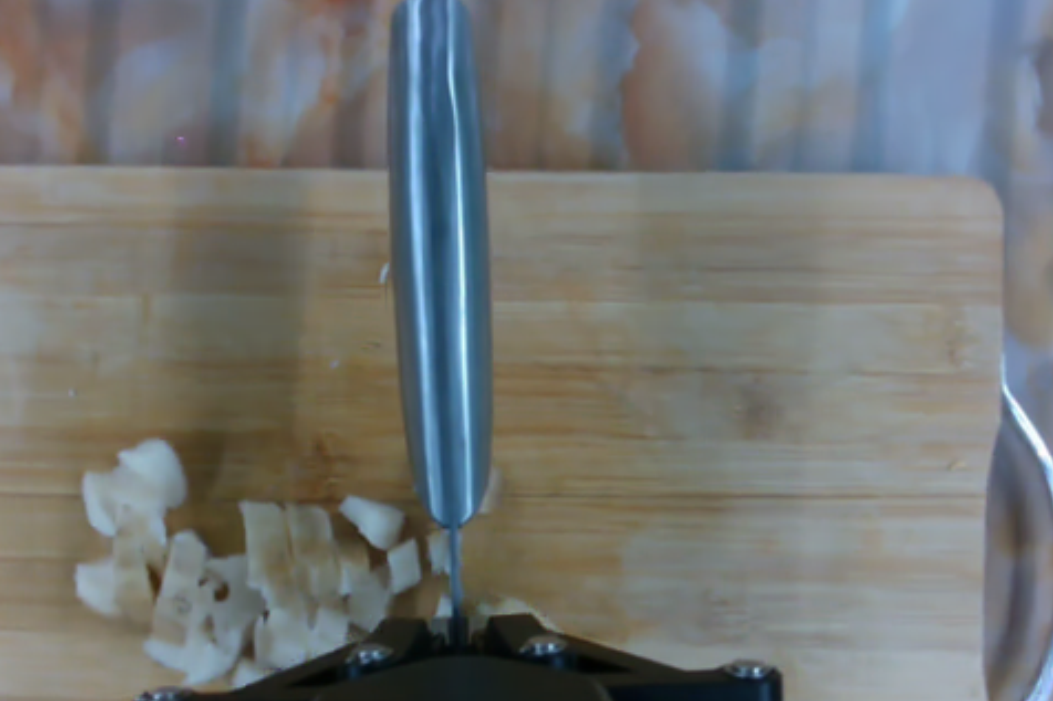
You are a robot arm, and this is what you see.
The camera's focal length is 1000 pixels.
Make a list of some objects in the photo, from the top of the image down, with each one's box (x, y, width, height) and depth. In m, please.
- chopped white vegetable piece: [117, 438, 69, 71]; 0.289 m
- chopped white vegetable piece: [338, 495, 67, 56]; 0.291 m
- chopped white vegetable piece: [239, 502, 60, 104]; 0.285 m
- chopped white vegetable piece: [113, 509, 55, 62]; 0.281 m
- chopped white vegetable piece: [150, 531, 58, 113]; 0.281 m
- chopped white vegetable piece: [336, 533, 33, 62]; 0.289 m
- chopped white vegetable piece: [111, 537, 44, 89]; 0.284 m
- chopped white vegetable piece: [387, 540, 36, 55]; 0.290 m
- chopped white vegetable piece: [75, 557, 47, 60]; 0.291 m
- chopped white vegetable piece: [347, 566, 45, 66]; 0.289 m
- chopped white vegetable piece: [310, 601, 40, 56]; 0.285 m
- chopped white vegetable piece: [254, 610, 56, 58]; 0.283 m
- chopped white vegetable piece: [144, 639, 46, 33]; 0.288 m

